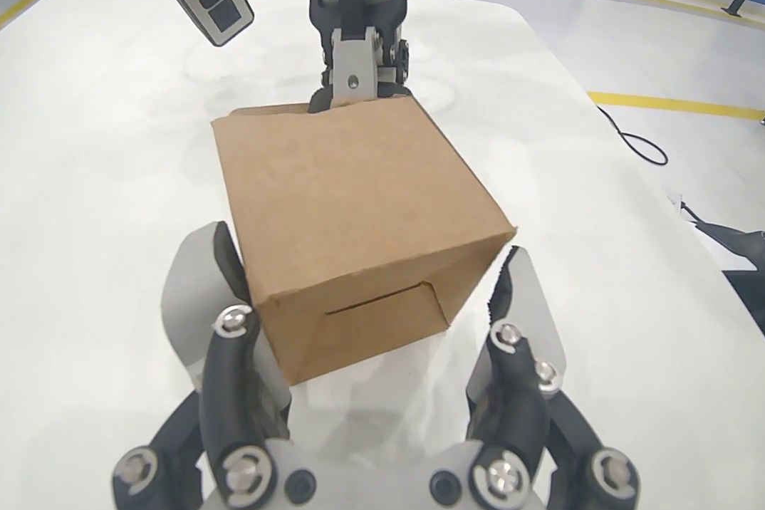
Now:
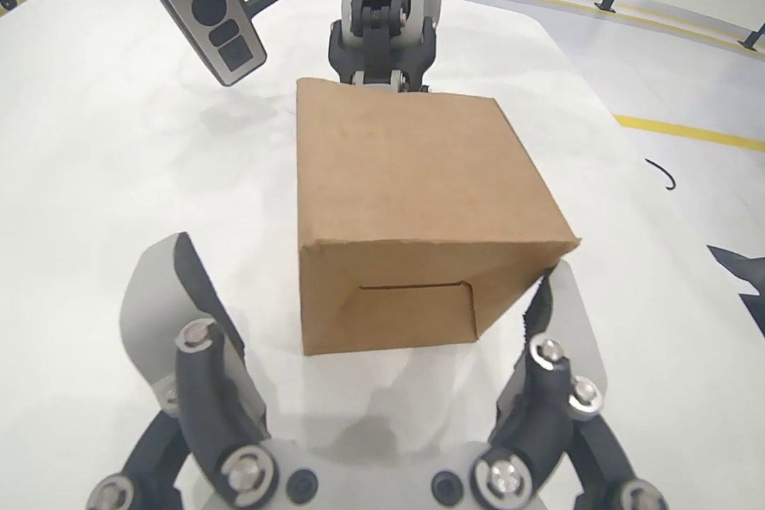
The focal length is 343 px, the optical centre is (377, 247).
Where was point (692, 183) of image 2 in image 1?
[686, 157]
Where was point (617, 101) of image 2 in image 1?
[604, 79]
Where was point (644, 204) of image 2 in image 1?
[633, 200]
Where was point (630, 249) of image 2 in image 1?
[621, 249]
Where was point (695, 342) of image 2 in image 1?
[691, 342]
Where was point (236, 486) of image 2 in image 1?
on the gripper
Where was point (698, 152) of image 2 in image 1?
[688, 124]
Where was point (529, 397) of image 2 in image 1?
on the gripper
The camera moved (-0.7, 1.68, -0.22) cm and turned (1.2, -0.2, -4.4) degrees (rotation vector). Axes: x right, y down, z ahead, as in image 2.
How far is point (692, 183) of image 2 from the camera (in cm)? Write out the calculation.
Match in image 1: (686, 157)
Lens distortion: too large to triangulate
Depth by eye ≈ 132.6 cm
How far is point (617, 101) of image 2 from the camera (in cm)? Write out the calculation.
Match in image 1: (604, 79)
Lens distortion: too large to triangulate
Depth by eye ≈ 165.9 cm
